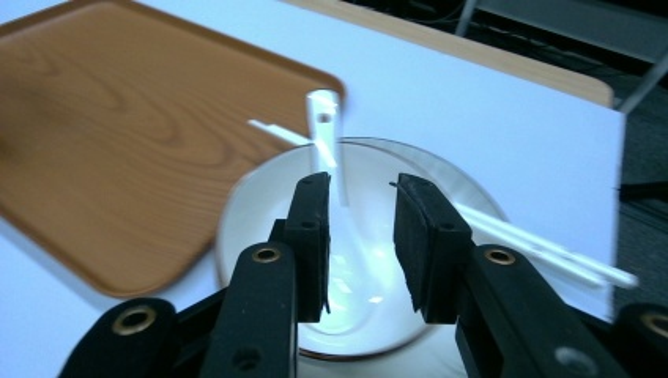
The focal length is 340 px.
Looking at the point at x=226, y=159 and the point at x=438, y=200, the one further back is the point at x=226, y=159.
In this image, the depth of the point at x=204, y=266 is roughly 220 mm.
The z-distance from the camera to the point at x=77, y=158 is 271 mm.
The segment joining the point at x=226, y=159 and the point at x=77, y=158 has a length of 117 mm.
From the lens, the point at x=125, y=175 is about 263 mm away.
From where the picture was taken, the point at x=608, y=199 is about 279 mm away.
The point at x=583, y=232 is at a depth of 257 mm.
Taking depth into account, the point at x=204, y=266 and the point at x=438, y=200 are 179 mm apart.
